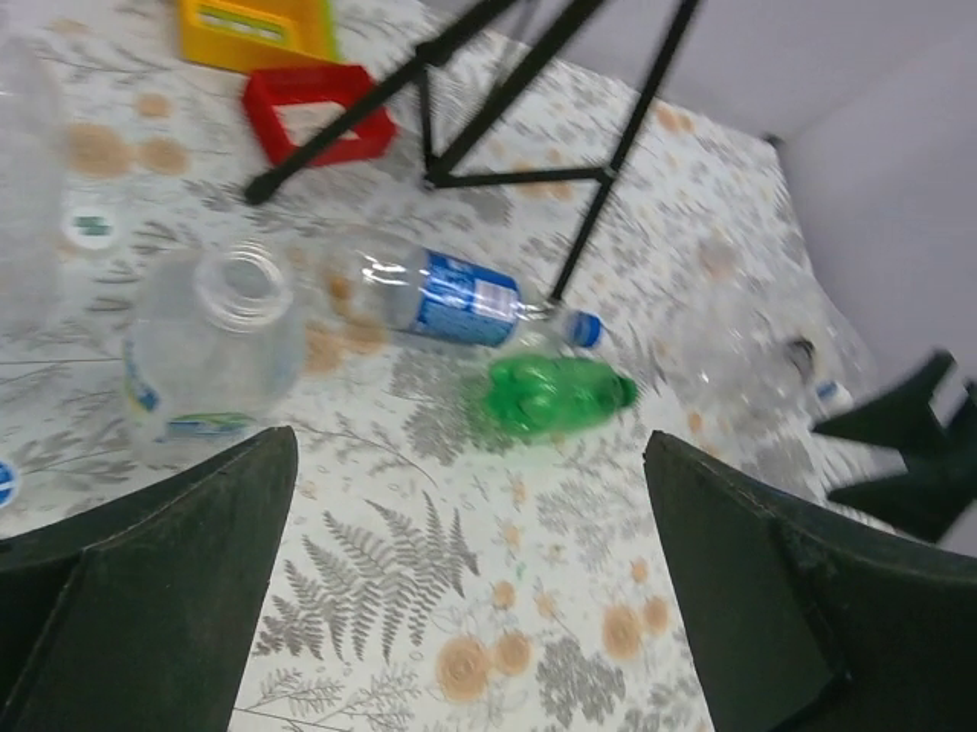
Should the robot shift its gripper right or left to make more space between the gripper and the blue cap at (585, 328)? left
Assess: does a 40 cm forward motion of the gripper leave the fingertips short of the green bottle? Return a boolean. False
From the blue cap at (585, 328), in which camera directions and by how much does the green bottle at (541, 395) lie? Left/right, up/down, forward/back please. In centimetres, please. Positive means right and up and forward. (-4.4, -5.2, -7.5)
